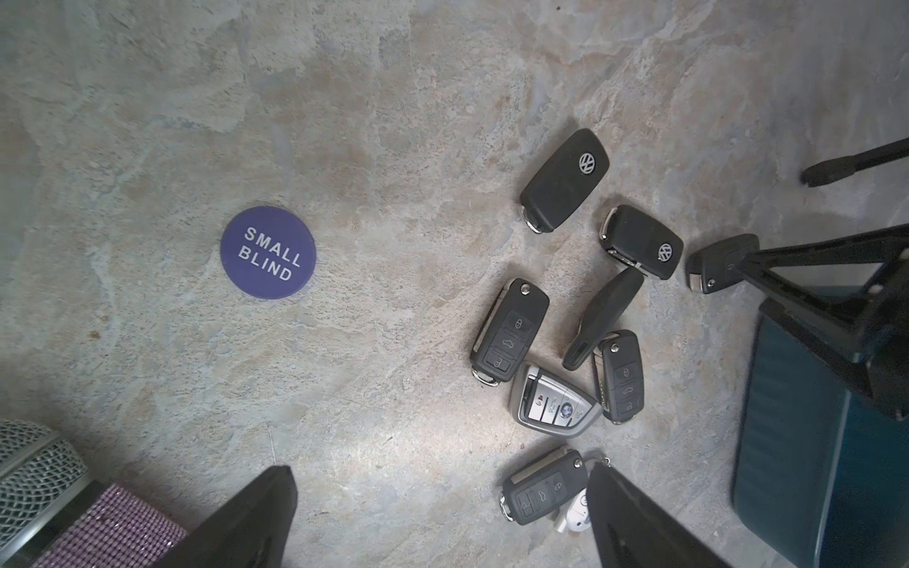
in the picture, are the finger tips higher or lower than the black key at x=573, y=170 lower
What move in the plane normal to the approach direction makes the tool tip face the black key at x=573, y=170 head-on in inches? 3.2 in right and 2.5 in up
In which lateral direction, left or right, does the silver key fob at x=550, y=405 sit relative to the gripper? right
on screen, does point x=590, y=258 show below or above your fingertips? above
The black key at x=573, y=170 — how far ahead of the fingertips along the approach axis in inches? 5.9 in
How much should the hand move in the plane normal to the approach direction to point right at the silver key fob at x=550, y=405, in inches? 2.9 in right and 3.0 in down
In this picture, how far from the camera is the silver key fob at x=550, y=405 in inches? 8.7 in
